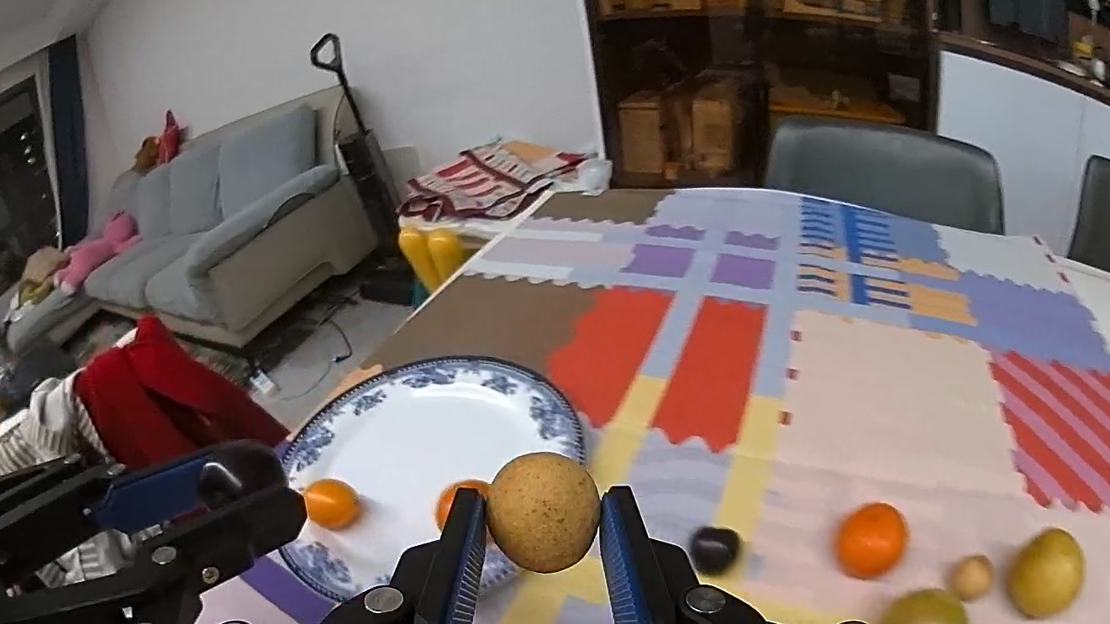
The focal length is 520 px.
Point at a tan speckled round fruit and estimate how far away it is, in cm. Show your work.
Position in the image: (541, 499)
Edge pixels: (542, 452), (542, 572)
Span in pixels = 572 - 452 = 120 px
Physical span ≈ 2.8 cm
Depth = focal length * physical span / span in pixels = 520 * 2.8 / 120 = 12.1 cm
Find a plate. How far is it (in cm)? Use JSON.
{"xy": [419, 427], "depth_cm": 36.9}
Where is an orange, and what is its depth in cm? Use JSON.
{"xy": [872, 533], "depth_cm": 21.1}
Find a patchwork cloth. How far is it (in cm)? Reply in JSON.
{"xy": [775, 363], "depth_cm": 36.9}
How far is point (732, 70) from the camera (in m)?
1.097
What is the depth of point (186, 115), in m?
2.335
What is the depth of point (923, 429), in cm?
28.7
